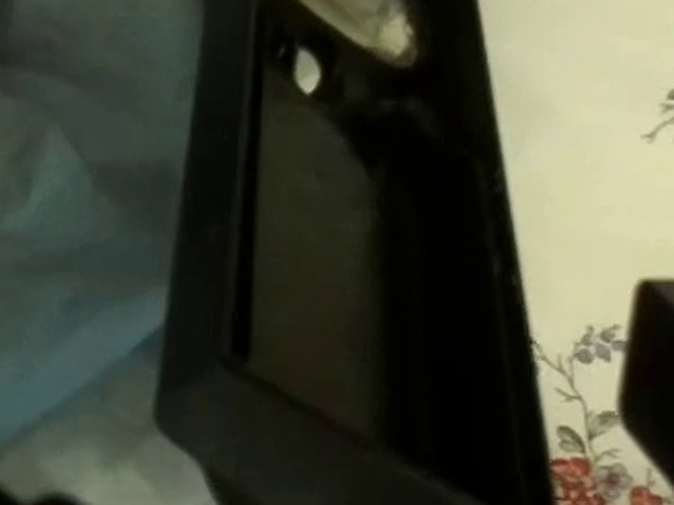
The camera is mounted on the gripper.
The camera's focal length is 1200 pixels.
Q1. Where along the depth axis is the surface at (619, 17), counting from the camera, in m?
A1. approximately 0.268 metres

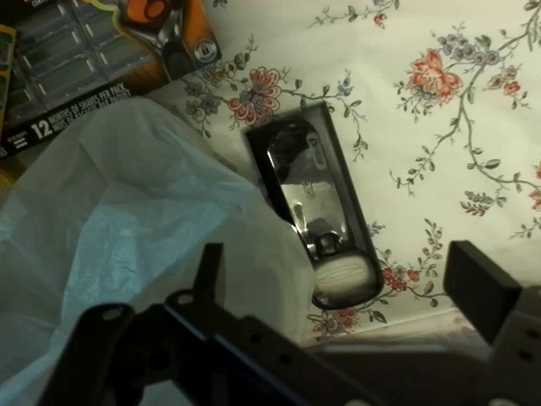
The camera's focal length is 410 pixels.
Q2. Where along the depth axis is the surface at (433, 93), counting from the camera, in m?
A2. approximately 0.283 metres

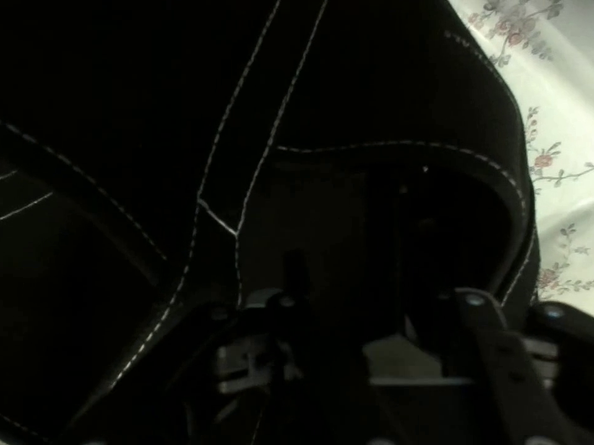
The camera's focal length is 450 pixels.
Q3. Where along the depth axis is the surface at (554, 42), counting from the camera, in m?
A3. approximately 0.355 metres

